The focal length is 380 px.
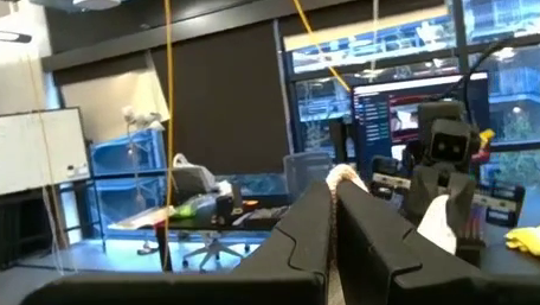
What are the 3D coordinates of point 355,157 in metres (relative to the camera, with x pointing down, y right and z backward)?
(0.013, 0.257, -1.135)

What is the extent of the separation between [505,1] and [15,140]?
4106 mm

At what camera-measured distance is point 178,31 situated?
10.616 ft

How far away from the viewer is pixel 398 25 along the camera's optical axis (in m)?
2.496

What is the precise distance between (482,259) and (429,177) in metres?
0.677

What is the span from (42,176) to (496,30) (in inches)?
158.78

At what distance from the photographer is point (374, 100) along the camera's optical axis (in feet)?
3.556

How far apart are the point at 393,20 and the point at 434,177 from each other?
92.54 inches

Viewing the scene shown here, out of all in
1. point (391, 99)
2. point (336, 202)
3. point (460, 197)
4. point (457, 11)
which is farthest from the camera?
point (457, 11)

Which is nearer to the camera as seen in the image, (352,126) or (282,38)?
(352,126)

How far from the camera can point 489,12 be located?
224.7cm

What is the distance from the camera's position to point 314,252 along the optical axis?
0.065 metres

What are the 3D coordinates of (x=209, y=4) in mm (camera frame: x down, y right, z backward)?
(-1207, -495, -3083)

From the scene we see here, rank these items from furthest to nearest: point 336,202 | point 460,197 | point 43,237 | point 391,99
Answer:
point 43,237 → point 391,99 → point 460,197 → point 336,202

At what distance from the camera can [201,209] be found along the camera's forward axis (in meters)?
2.704

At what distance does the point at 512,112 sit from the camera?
2.321 metres

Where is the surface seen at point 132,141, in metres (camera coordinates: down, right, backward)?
(-0.108, -1.320, -3.758)

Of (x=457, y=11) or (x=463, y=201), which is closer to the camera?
(x=463, y=201)

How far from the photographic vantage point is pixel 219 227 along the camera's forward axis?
236.2cm

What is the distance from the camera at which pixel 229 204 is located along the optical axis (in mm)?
2560

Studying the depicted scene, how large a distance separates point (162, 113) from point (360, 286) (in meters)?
3.649

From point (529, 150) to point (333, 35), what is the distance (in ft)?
4.923

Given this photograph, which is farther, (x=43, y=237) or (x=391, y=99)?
(x=43, y=237)
